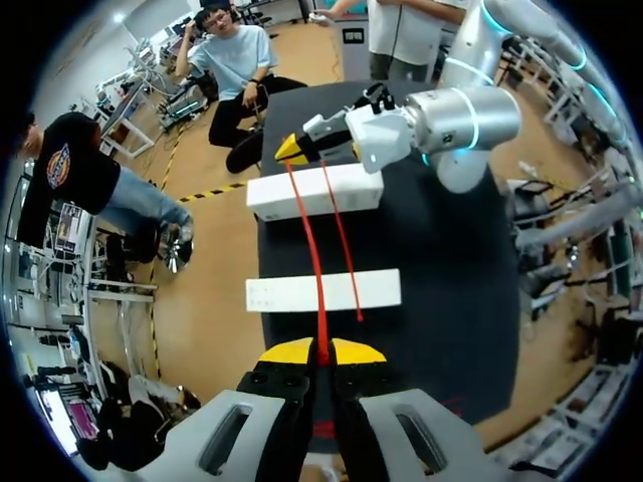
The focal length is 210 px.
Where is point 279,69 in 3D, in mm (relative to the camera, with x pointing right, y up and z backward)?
(-559, 2154, -1844)

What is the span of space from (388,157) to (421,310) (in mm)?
345

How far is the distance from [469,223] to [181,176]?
2.180m

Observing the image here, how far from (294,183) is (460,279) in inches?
17.09

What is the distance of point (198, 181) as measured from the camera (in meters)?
1.545

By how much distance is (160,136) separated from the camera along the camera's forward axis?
1.858 metres

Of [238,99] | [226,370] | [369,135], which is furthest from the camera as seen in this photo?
[226,370]

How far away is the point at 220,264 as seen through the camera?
135.0cm

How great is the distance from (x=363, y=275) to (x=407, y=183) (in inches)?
11.47

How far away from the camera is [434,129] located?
0.671ft

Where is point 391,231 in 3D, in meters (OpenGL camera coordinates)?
(0.150, 0.039, -0.476)

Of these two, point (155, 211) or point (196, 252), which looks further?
point (196, 252)

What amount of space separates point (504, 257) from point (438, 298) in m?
0.239

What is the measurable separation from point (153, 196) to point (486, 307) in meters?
1.653

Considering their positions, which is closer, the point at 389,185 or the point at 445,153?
the point at 445,153

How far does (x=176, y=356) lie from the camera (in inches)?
49.45

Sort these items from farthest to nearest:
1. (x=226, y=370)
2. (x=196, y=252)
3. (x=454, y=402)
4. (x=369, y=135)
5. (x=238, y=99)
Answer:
(x=196, y=252) > (x=226, y=370) > (x=238, y=99) > (x=454, y=402) > (x=369, y=135)

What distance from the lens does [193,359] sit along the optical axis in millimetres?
1234

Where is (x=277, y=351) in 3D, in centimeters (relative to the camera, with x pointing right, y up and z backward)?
(-2.3, -4.9, -9.1)

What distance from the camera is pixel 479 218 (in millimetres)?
452

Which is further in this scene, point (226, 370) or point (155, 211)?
point (226, 370)

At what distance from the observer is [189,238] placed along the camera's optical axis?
4.631 ft

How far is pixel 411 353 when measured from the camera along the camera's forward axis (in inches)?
16.30
